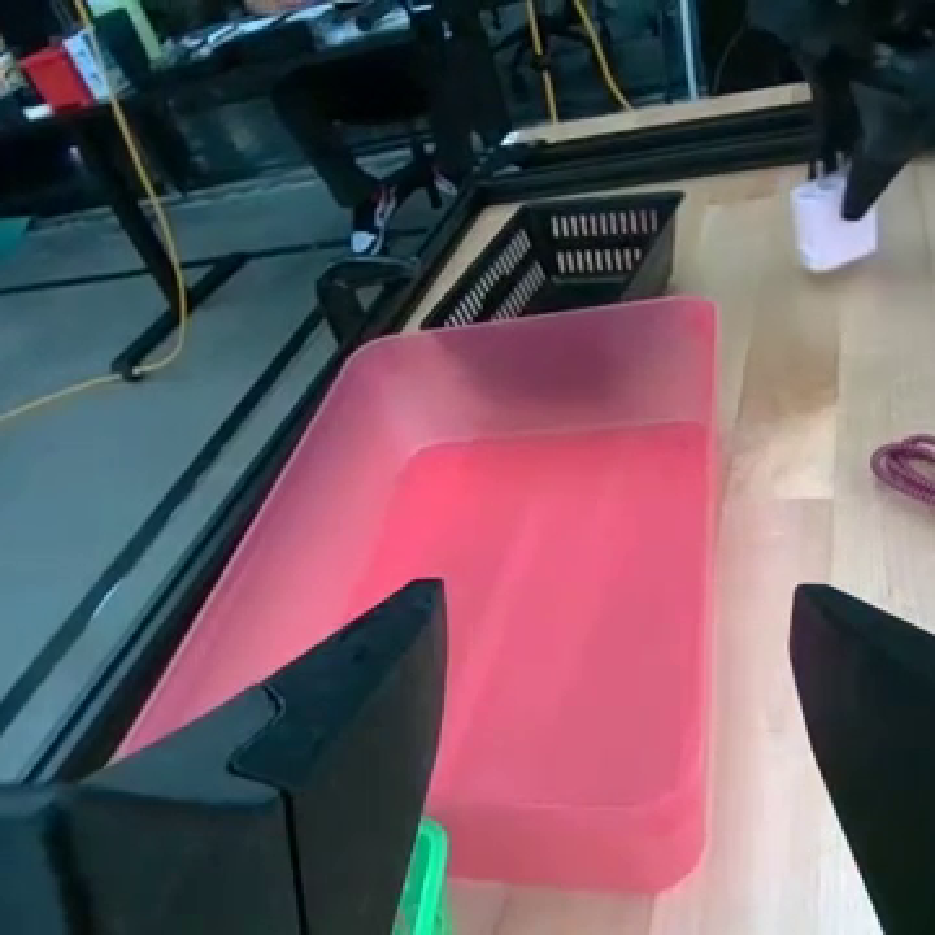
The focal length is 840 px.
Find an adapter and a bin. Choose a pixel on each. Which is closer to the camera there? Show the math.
Adapter: at (829, 229), depth: about 47.5 cm
Bin: at (541, 598), depth: about 36.5 cm
Depths: 36.5 < 47.5
Closer to the camera: bin
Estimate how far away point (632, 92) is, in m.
2.84
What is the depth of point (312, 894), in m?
0.06
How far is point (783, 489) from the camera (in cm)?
37.8
